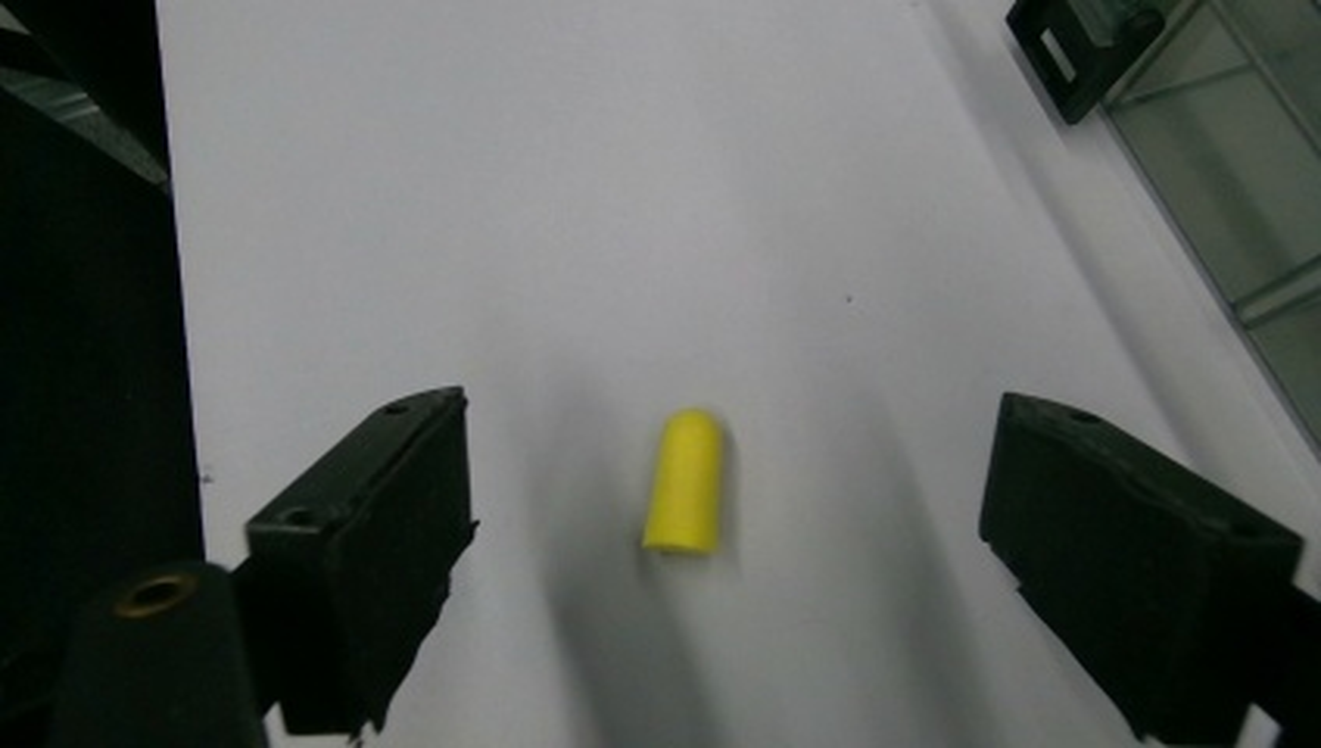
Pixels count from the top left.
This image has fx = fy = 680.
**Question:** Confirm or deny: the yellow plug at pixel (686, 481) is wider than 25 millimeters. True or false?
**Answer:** False

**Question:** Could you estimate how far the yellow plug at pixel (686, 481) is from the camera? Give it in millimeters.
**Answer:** 112 millimeters

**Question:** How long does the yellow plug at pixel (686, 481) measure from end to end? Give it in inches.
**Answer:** 0.9 inches

